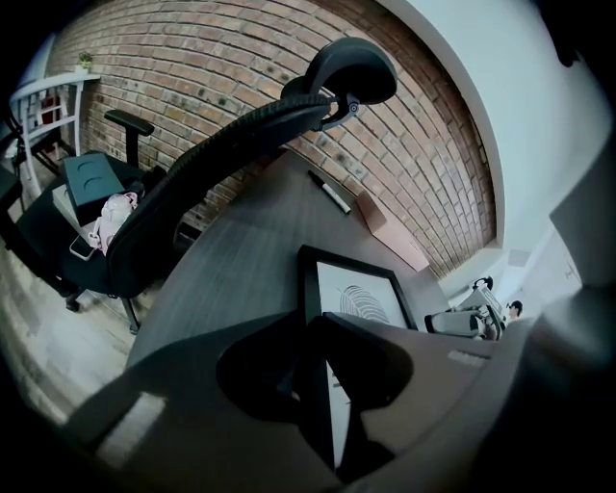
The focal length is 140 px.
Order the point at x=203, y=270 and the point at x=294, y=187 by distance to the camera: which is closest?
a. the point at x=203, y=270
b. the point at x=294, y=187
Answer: a
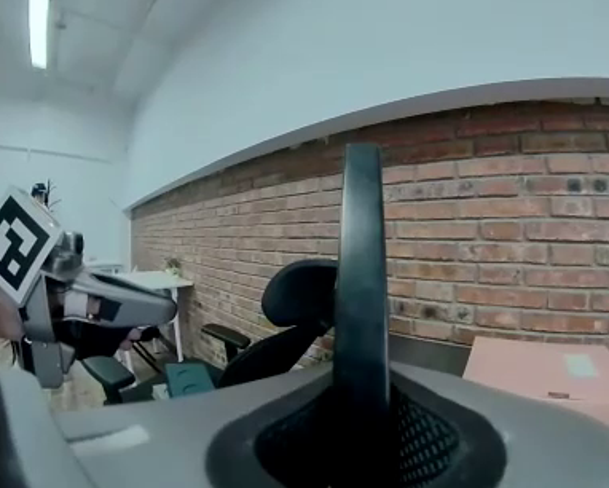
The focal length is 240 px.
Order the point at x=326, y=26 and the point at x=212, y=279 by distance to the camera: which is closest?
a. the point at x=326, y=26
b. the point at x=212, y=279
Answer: a
